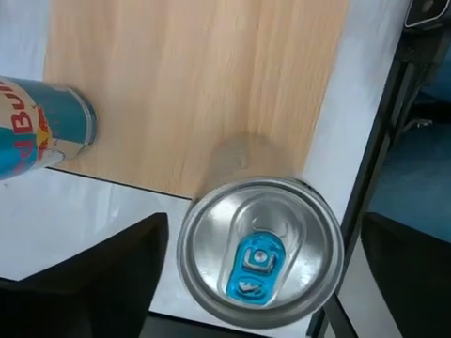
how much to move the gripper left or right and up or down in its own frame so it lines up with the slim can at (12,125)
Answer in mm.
It's 108 millimetres left and 29 millimetres up in the gripper's frame.
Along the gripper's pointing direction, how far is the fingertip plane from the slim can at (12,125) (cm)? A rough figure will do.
Approximately 4 centimetres.
